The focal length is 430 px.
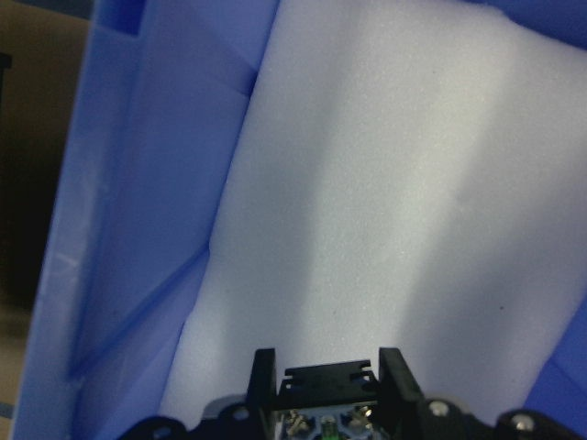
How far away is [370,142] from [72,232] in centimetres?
13.7

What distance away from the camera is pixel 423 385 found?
0.705ft

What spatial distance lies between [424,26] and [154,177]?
13.9cm

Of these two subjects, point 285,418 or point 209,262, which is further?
point 209,262

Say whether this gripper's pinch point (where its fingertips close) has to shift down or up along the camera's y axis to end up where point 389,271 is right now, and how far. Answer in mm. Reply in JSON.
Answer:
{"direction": "up", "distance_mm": 33}

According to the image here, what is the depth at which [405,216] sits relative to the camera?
19.8 centimetres

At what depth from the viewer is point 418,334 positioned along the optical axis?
0.210 meters

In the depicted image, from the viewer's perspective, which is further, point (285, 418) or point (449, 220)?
point (449, 220)

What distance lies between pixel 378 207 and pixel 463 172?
4.1 centimetres

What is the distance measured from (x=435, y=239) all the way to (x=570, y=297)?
0.071 metres

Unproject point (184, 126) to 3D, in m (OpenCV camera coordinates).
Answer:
(-0.031, -0.026, 0.119)

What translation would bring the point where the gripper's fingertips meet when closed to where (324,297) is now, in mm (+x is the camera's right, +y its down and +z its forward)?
(2, -20, 48)

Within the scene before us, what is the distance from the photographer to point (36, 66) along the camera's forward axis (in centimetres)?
21.8

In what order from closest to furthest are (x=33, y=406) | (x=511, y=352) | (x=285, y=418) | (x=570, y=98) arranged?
(x=33, y=406) < (x=285, y=418) < (x=570, y=98) < (x=511, y=352)

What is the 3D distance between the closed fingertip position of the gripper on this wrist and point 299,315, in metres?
0.052

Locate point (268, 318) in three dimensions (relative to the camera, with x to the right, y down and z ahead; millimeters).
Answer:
(-13, 49, 211)

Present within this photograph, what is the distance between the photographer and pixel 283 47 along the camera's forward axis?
18.7cm

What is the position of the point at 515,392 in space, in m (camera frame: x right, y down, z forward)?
(0.110, 0.087, 0.213)

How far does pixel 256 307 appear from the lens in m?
0.210

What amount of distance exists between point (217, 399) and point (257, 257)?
7.9 centimetres

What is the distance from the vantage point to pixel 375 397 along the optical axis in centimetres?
13.7

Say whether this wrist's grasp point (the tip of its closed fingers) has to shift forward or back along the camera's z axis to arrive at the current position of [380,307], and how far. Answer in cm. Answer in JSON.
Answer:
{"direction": "forward", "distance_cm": 4.8}

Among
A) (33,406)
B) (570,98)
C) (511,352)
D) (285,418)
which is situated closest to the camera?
(33,406)

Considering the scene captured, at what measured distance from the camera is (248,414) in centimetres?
11.1

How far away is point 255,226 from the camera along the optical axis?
7.97 inches

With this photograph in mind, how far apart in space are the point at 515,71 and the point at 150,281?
0.566 feet
